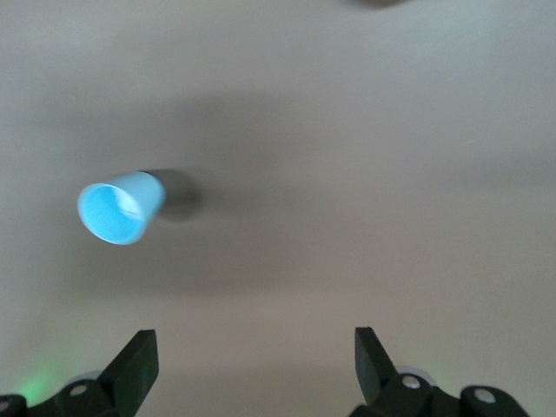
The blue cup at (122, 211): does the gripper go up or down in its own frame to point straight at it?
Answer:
Up.
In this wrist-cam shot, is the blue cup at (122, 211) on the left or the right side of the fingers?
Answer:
Left!
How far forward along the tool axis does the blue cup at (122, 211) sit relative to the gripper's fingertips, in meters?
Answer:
Approximately 0.277 m.
